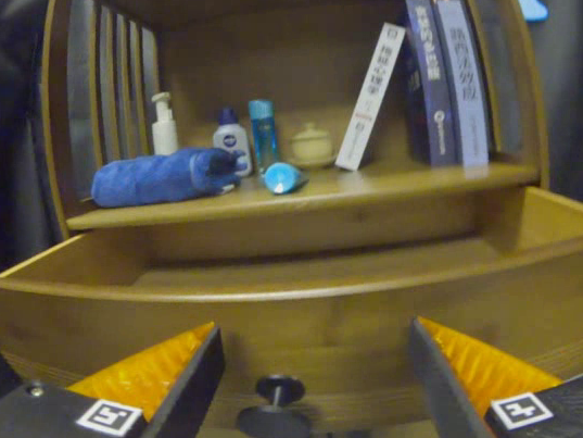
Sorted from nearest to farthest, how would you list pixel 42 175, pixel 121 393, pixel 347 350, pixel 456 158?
pixel 121 393, pixel 347 350, pixel 456 158, pixel 42 175

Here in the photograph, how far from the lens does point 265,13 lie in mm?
559

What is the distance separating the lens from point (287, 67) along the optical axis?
58.8cm

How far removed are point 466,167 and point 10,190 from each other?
911 mm

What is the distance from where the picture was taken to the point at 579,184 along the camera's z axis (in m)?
0.66

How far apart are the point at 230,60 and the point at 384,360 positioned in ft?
2.03

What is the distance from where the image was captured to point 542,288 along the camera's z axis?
147 millimetres

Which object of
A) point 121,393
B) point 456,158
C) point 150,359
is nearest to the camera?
point 121,393

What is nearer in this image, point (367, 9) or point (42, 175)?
point (367, 9)

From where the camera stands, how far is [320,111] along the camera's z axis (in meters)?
0.61

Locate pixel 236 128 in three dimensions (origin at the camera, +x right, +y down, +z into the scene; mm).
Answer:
(-89, -162, 541)

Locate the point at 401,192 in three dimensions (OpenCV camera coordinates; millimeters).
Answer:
(101, -27, 315)

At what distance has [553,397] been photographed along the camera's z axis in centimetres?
6.6

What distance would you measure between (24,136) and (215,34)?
53.3 cm

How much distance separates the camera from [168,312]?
0.16 meters

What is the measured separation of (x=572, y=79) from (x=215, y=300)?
918mm

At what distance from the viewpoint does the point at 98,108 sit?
0.47m

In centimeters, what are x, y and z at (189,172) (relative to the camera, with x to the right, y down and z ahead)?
(-11.3, -5.8, 38.0)

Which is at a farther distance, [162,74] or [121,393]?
[162,74]

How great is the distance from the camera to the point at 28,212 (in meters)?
0.68

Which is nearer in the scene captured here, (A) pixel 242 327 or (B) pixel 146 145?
(A) pixel 242 327

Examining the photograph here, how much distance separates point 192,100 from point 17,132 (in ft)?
1.55

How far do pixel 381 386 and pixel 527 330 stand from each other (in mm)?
86
